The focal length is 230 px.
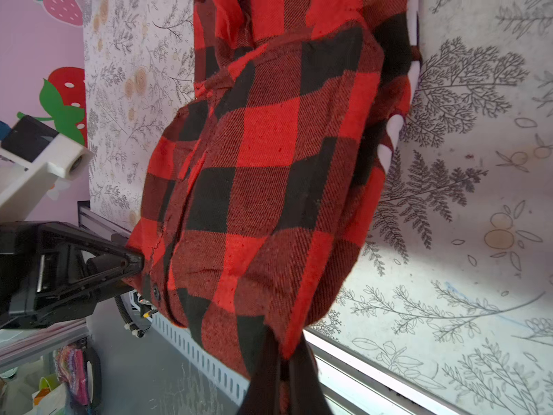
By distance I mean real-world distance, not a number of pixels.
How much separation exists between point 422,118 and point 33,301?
0.297 m

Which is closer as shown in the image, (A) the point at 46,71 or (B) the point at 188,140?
(B) the point at 188,140

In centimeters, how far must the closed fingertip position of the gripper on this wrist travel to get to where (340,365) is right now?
14.0

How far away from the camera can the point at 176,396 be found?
1.197 feet

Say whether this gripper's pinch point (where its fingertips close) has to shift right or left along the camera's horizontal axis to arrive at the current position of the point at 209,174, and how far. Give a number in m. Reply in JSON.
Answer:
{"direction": "left", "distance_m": 0.045}

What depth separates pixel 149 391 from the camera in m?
0.422

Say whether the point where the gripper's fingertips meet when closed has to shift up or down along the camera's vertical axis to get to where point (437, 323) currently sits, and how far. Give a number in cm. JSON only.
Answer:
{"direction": "down", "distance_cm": 2.4}

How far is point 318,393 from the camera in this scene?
0.201ft

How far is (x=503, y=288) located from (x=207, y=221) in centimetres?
17.7

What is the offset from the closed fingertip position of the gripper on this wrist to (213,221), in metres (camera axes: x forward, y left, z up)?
(0.043, 0.040, 0.041)

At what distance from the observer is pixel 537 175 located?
119 millimetres

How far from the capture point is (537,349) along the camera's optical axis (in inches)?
4.91

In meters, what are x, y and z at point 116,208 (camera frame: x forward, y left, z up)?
(0.456, 0.301, 0.000)

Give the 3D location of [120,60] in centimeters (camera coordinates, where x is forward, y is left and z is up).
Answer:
(39.8, 26.1, 23.1)

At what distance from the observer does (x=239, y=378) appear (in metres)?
0.276

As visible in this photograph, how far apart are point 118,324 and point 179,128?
0.449 metres

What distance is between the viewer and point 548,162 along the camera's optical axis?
11.6cm

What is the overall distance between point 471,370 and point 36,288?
12.14 inches

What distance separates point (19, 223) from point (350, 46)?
0.807ft

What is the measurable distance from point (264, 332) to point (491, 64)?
17.8 cm

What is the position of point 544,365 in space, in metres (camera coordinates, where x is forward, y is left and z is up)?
(0.124, -0.148, -0.081)

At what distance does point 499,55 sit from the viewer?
0.403 ft

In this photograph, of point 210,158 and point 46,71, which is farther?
point 46,71

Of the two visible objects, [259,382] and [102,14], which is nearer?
[259,382]

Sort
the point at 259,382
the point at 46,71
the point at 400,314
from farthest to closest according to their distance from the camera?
1. the point at 46,71
2. the point at 400,314
3. the point at 259,382

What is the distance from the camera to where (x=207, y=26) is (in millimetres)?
226

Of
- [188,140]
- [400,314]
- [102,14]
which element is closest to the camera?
[400,314]
